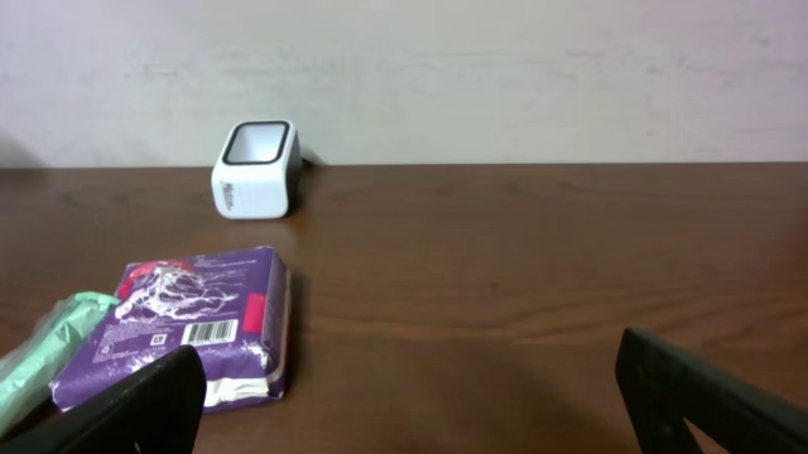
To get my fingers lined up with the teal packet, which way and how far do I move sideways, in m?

0.248 m to the left

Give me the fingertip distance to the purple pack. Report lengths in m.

around 0.229 m

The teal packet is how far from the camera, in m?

around 0.273 m

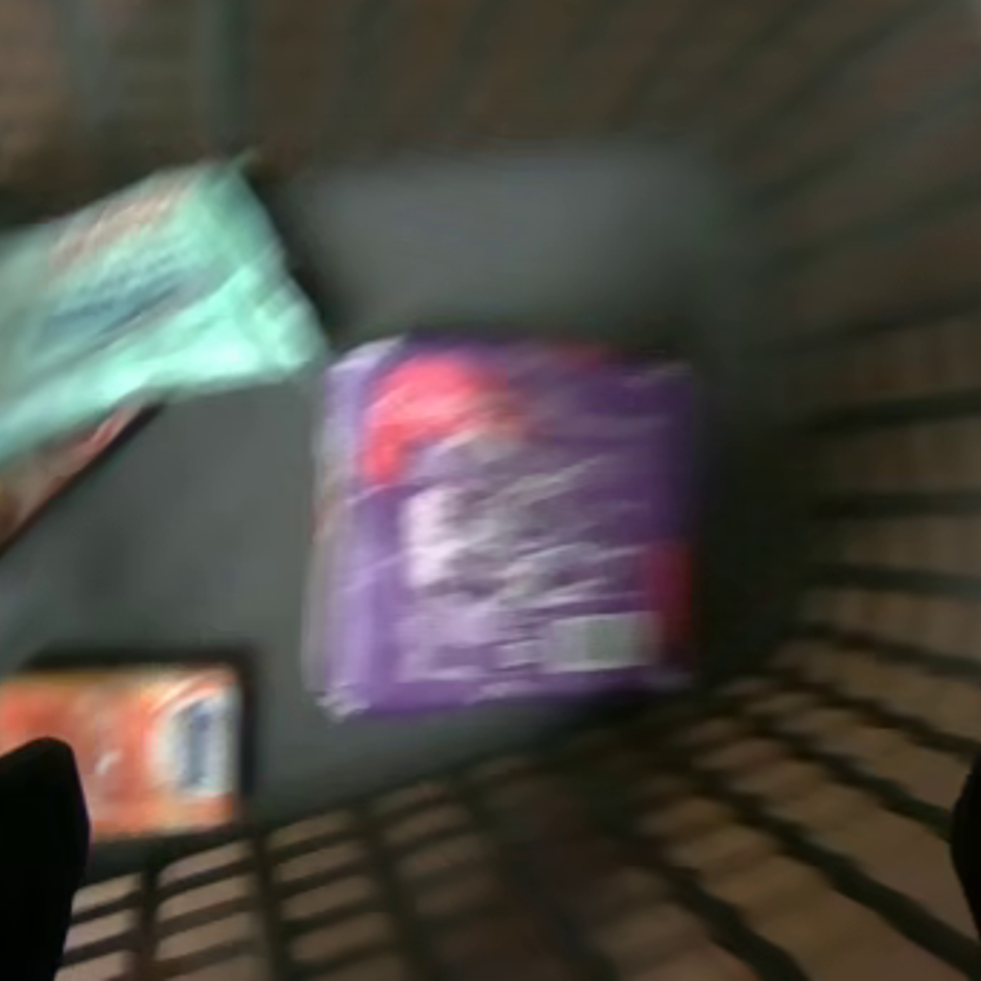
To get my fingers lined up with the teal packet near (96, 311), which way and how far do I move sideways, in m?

0.128 m to the left

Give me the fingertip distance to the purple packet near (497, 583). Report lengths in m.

around 0.216 m

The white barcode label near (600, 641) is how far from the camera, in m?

around 0.323 m

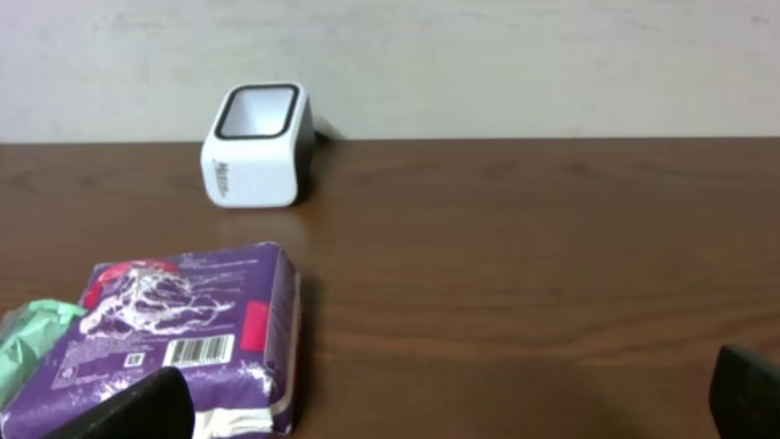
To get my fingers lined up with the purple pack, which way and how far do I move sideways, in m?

0.134 m to the left

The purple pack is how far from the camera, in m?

around 0.281 m

